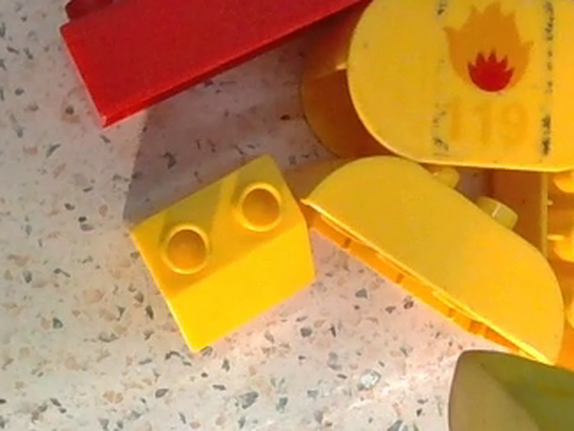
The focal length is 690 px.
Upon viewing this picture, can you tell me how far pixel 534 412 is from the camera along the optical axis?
0.077 meters

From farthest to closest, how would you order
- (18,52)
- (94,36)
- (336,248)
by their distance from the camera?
(336,248), (18,52), (94,36)

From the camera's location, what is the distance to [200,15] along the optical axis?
4.98 inches

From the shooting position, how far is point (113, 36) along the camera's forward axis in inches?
4.81

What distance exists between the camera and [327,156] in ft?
0.553

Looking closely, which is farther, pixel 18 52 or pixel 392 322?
pixel 392 322

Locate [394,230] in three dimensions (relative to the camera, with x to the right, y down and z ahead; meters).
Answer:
(0.021, 0.003, 0.140)

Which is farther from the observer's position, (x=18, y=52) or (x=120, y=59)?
(x=18, y=52)

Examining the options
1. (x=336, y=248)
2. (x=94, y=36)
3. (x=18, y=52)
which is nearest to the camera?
(x=94, y=36)

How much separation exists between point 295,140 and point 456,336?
0.209ft

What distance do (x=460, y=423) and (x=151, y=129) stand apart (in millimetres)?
93

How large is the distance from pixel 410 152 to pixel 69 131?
75mm

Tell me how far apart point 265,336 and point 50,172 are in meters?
0.063

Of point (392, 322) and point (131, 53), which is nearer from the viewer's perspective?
point (131, 53)

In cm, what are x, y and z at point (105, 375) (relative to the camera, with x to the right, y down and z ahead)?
(-4.1, 3.6, 15.6)

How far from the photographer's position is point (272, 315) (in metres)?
0.167

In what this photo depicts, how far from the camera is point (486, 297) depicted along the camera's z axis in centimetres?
14.7

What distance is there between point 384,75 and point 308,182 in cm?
2.7

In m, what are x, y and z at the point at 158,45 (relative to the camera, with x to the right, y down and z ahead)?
(-0.024, -0.032, 0.125)

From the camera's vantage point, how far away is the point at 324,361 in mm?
171

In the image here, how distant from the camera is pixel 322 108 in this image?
0.155 metres

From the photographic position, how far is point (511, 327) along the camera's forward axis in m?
0.148

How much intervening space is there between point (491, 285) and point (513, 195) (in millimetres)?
26
